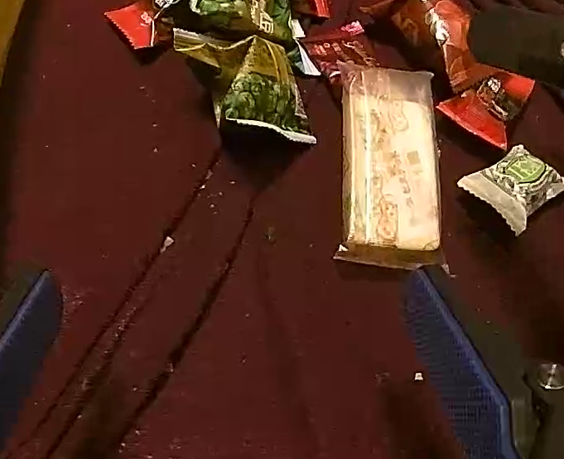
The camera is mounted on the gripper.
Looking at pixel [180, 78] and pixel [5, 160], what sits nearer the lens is pixel [5, 160].
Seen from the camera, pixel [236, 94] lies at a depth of 0.176 metres.
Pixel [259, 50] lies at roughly 0.186 metres from the camera.
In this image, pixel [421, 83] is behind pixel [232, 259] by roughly 0.029 metres.
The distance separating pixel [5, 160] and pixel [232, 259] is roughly 0.100 metres.
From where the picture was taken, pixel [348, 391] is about 0.163 metres away.
